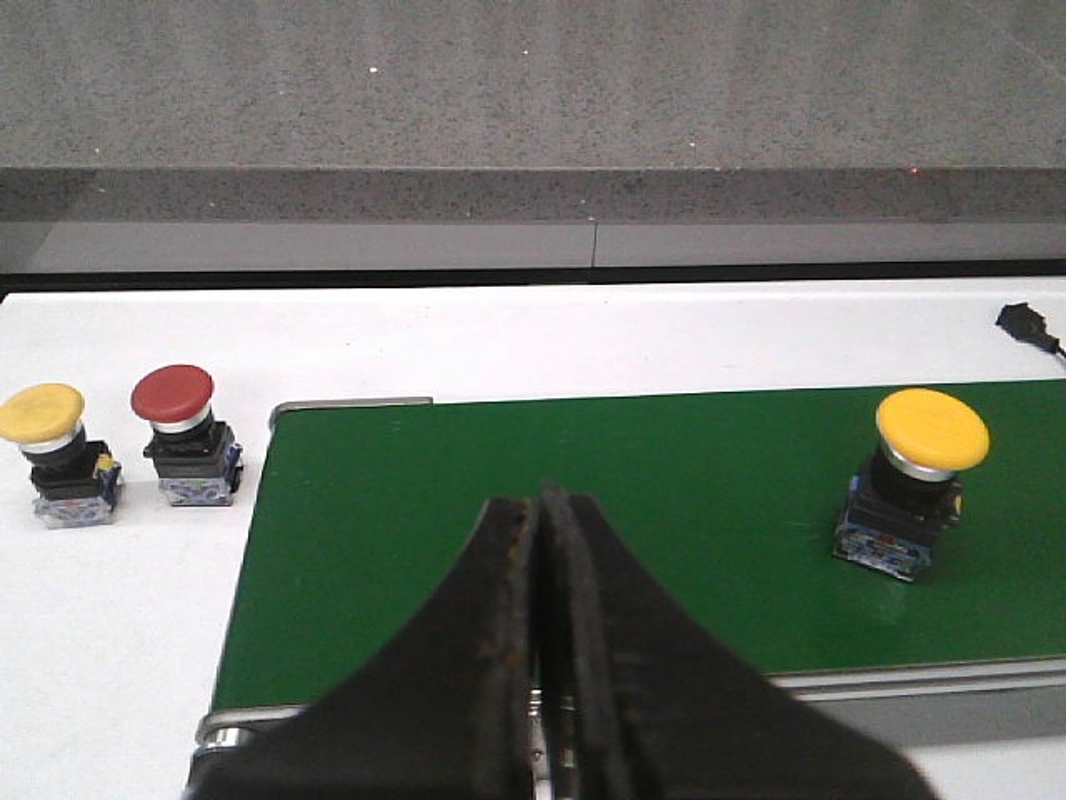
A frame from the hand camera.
From the camera's view, can you rule out the green conveyor belt near <723, 487> being to the right of the red button near <172, 392>?
no

Does moving the red button near <172, 392> a short way to the left in the image take it farther from the green conveyor belt near <723, 487>?
yes

